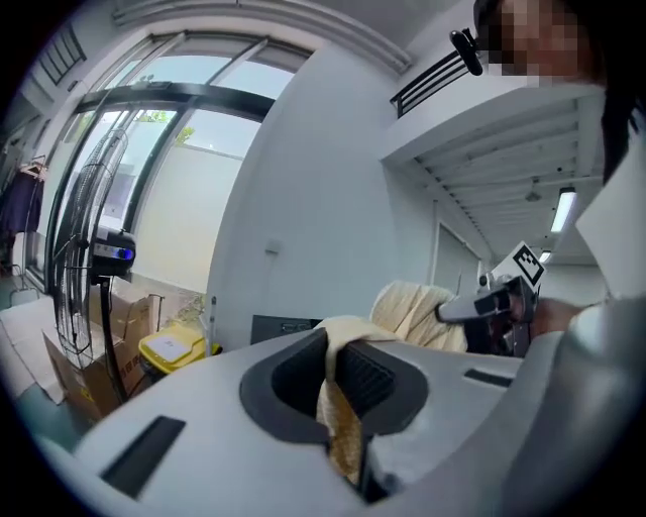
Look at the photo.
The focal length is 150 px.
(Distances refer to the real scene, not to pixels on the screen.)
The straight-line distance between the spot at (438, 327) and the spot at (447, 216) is 2754 mm.
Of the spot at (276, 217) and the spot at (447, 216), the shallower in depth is the spot at (276, 217).
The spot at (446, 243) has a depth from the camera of 2269 mm.
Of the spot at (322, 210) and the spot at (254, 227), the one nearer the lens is the spot at (254, 227).
